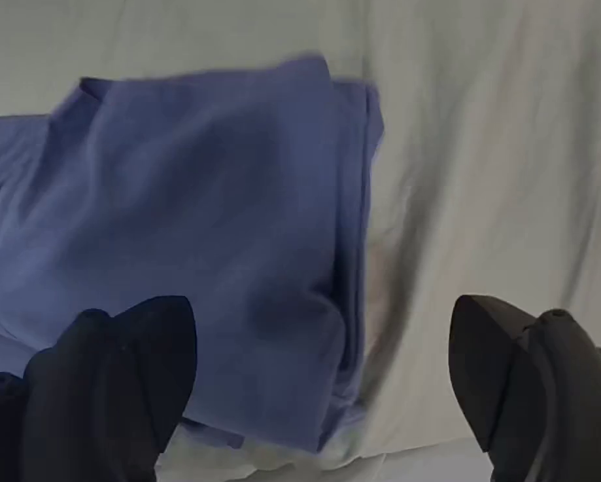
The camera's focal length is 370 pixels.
Now determine: point (333, 61) or point (490, 288), which is farther from the camera?
point (333, 61)
Give me the depth of point (422, 112).
approximately 0.178 m
quick q: point (522, 290) farther from cam than point (409, 2)?
no
How far are point (422, 112) and point (522, 290) from each other?
approximately 0.103 m
How far does point (490, 288) sit from point (584, 240)?
approximately 0.061 m
Looking at this photo, what's the depth of point (168, 50)?
approximately 0.204 m
